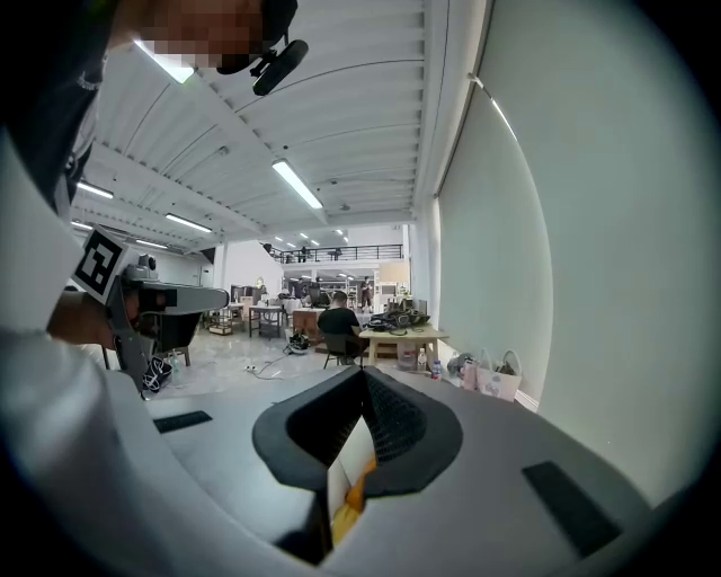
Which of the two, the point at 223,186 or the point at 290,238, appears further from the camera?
the point at 290,238

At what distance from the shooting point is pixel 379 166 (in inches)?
82.96

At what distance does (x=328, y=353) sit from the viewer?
1979 millimetres

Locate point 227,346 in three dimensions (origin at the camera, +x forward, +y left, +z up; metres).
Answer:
(2.784, 2.683, -1.274)

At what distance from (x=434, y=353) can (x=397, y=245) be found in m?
3.849

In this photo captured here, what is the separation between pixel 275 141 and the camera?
1540 mm

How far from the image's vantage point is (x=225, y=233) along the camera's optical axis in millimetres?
4097

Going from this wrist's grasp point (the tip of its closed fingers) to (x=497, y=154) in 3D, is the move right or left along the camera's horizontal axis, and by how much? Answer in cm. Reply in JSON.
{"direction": "right", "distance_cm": 83.5}

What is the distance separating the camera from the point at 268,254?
182.97 inches

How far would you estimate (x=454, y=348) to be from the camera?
1.635 metres

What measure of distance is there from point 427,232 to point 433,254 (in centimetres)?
31.6

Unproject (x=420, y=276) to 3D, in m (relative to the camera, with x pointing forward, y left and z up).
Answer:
(2.924, -1.046, 0.109)

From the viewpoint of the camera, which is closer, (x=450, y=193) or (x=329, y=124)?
(x=329, y=124)

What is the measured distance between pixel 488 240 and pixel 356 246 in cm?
412.1

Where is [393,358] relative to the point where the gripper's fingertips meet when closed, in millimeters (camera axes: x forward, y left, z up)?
(2604, -549, -1229)

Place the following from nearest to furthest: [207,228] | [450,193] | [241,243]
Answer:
1. [450,193]
2. [207,228]
3. [241,243]

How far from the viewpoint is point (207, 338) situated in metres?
3.030

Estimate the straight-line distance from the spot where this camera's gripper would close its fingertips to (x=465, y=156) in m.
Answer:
1.789

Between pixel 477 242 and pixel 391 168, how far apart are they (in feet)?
5.525

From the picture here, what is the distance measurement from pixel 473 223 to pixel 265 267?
502.0 centimetres

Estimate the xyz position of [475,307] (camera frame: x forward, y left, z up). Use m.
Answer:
(1.238, -0.934, -0.199)

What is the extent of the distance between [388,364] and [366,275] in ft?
9.927

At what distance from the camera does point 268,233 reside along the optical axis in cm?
394.5

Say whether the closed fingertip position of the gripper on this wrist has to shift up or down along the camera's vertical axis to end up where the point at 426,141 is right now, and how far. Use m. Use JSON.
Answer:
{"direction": "up", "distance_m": 1.558}

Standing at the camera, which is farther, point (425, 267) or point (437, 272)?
point (425, 267)

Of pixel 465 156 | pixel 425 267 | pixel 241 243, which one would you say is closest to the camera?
pixel 465 156

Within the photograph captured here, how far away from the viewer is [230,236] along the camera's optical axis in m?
4.082
